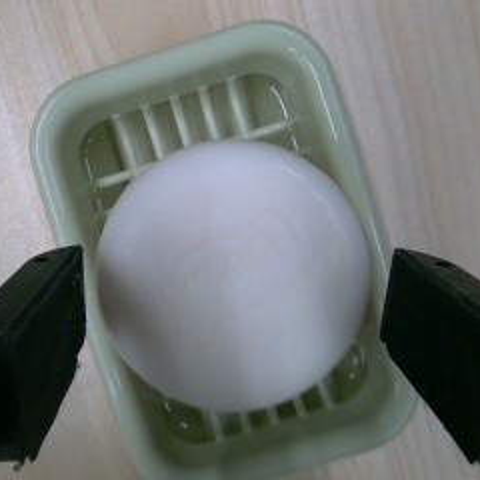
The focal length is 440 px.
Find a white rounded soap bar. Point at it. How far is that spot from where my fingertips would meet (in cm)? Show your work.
Where the fingertips would meet: pixel (225, 265), depth ≈ 11.2 cm
White rounded soap bar: pixel (233, 271), depth ≈ 9.6 cm
Forward = object depth - fingertip depth = 9.6 - 11.2 = -1.6 cm
Right of the fingertips ≈ 0.0 cm
Down from the fingertips ≈ 0.0 cm
Straight-line distance = sqrt(forward^2 + right^2 + down^2) = sqrt((-1.6)^2 + 0.0^2 + 0.0^2) = 1.6 cm
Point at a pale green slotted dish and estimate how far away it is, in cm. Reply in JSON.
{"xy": [209, 121], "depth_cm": 13.3}
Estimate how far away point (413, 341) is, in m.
0.083
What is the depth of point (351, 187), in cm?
11.7
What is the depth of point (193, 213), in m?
0.096
